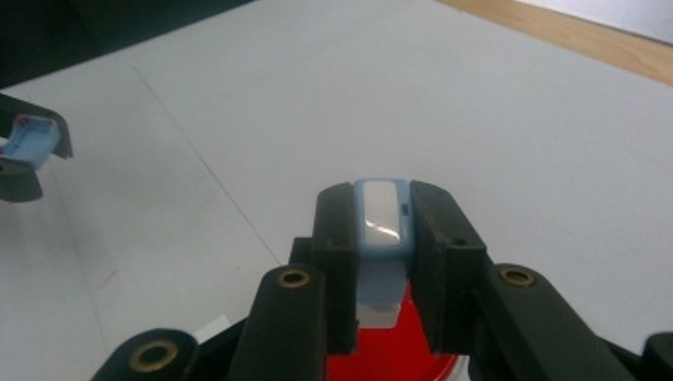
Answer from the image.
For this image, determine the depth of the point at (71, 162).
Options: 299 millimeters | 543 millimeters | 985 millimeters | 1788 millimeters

299 millimeters

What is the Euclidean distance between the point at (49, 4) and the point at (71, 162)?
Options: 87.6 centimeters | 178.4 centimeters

87.6 centimeters

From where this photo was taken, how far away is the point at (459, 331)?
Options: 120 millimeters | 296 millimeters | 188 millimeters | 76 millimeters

76 millimeters

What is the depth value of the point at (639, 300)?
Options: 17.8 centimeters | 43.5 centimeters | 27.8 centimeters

17.8 centimeters

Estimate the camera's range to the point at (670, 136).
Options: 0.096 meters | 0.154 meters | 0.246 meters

0.246 meters

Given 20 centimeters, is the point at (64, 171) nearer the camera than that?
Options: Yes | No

No

